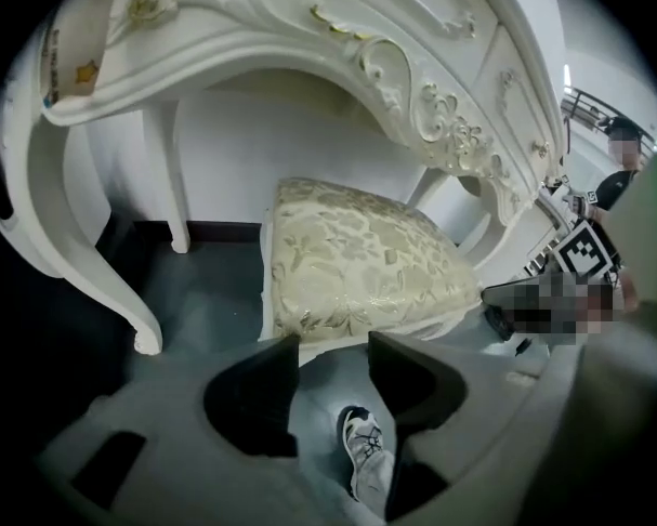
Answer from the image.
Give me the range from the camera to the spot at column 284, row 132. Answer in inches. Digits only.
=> 14.9
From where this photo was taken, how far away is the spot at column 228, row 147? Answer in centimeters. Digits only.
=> 36.2
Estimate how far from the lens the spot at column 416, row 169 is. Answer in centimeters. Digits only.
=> 56.7
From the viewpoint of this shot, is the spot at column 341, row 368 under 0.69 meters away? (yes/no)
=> yes
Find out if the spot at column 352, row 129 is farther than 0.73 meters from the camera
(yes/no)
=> no
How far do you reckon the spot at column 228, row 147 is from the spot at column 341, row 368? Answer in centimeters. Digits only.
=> 72.4
